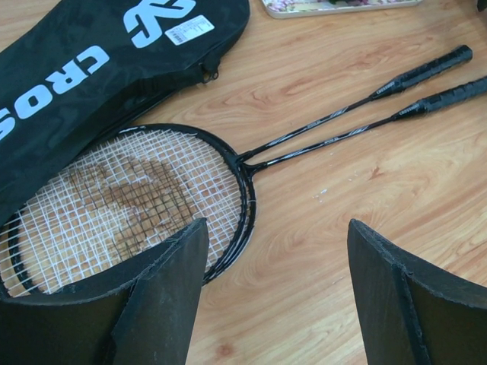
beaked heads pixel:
No beaked heads in this image
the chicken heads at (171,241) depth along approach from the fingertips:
Not in this picture
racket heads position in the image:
(119,201)
